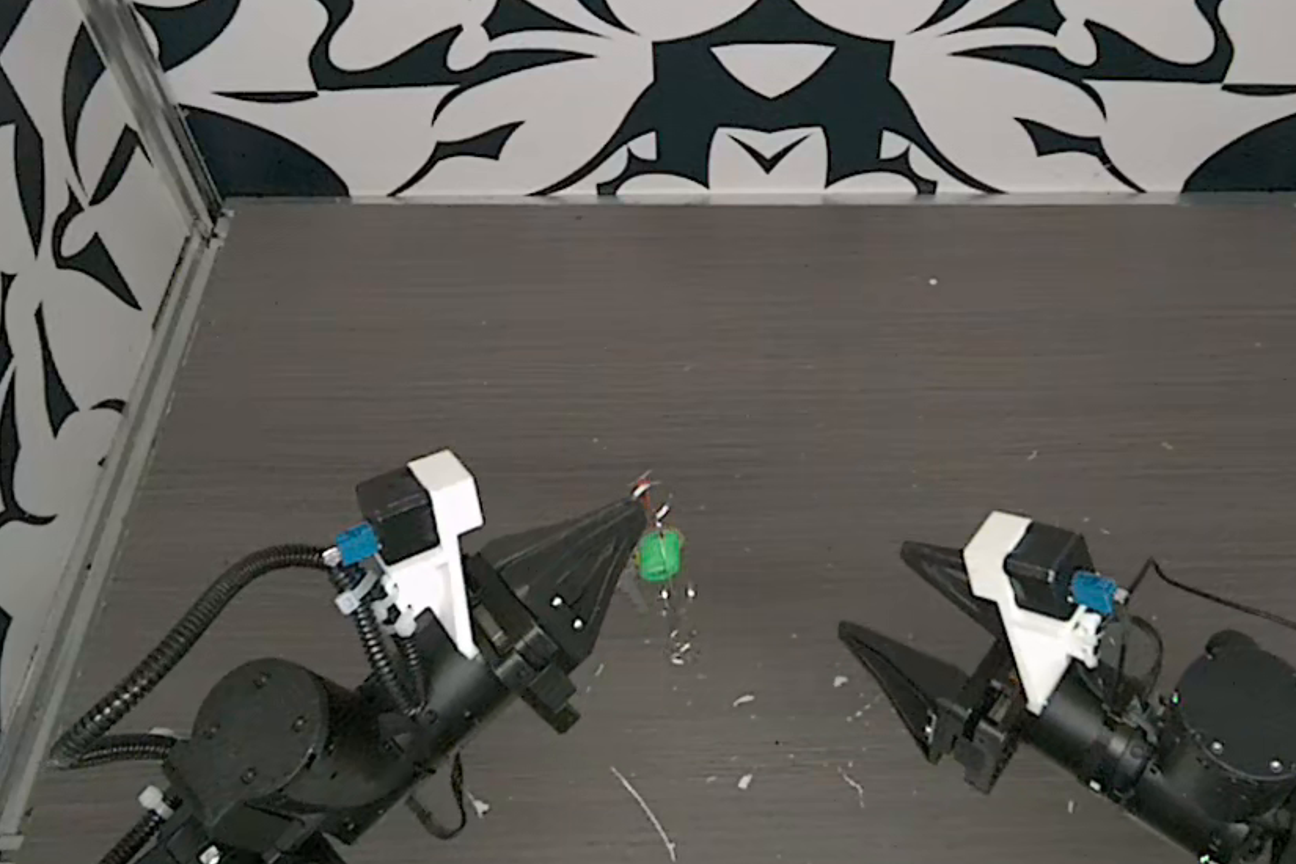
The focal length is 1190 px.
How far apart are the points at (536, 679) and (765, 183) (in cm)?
79.5
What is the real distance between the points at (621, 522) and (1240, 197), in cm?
93.3
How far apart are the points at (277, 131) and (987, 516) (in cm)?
92.8
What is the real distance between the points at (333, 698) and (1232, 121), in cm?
104.5
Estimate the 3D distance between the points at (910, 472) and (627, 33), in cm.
48.6
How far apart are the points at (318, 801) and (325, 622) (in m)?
0.075
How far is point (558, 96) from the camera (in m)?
1.173
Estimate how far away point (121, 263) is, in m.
1.122
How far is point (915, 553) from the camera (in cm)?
64.1
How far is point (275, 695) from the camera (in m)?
0.494
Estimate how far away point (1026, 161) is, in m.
1.246
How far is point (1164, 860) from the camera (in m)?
0.826
